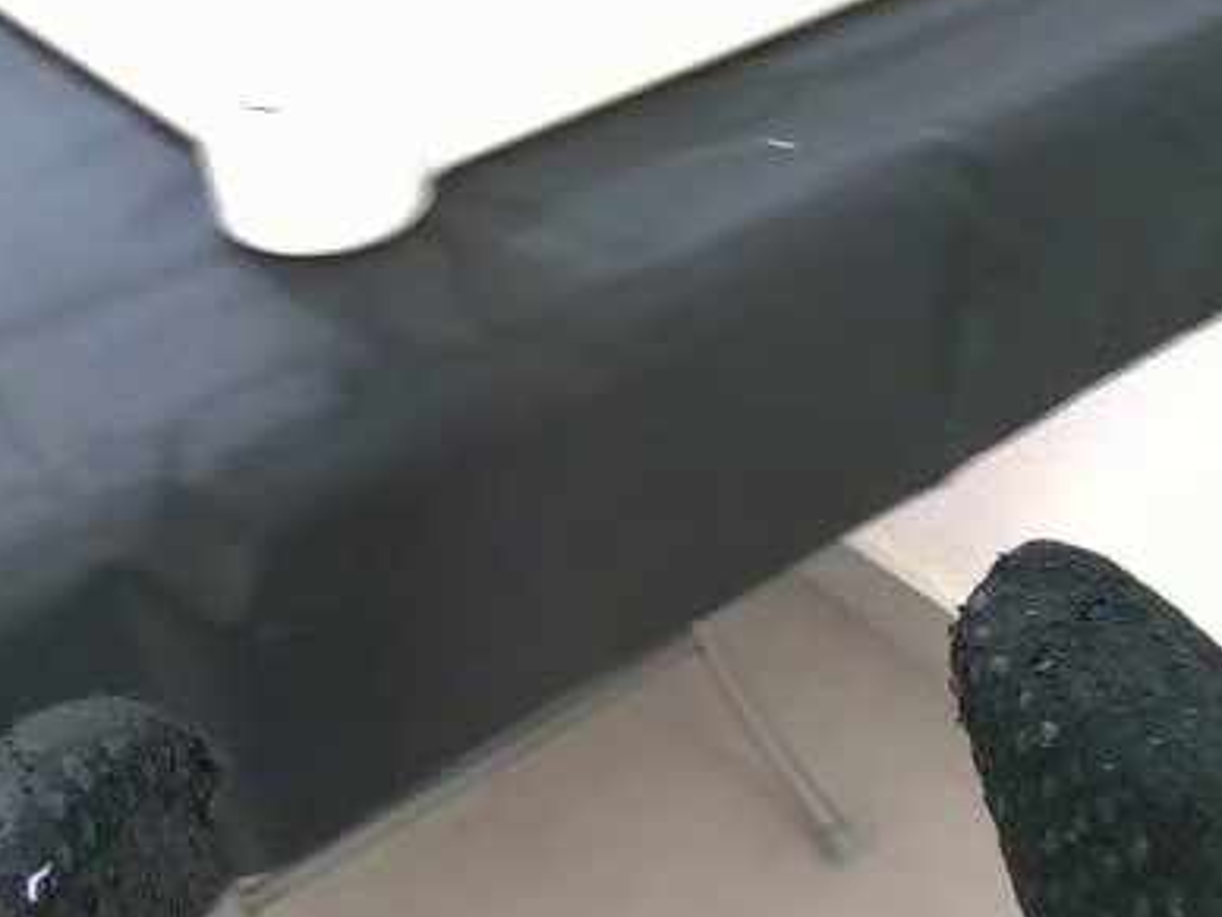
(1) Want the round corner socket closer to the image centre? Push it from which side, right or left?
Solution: left
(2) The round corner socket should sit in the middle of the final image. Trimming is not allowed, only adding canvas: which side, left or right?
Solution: left
